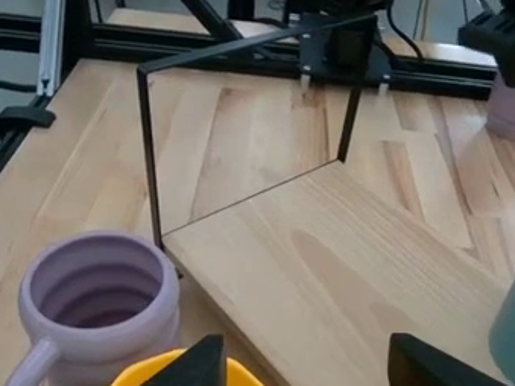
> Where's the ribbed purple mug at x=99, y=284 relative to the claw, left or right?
left
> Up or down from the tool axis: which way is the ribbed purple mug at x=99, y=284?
down
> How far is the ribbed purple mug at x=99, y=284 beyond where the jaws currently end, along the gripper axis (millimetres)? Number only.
190
